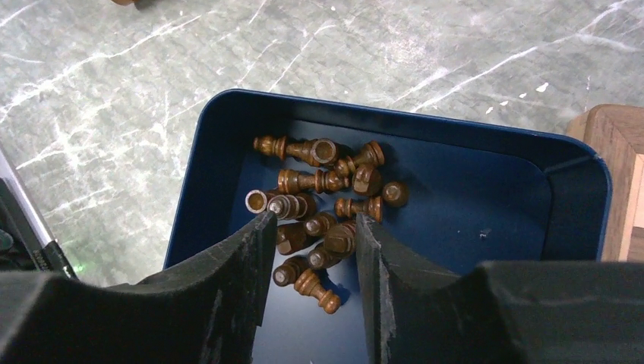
In the photo, the dark blue box at (x=486, y=213) is found to the right of the gripper.
The along-axis distance from the fingertips to the dark blue box at (x=486, y=213) works out to 2.2 cm.
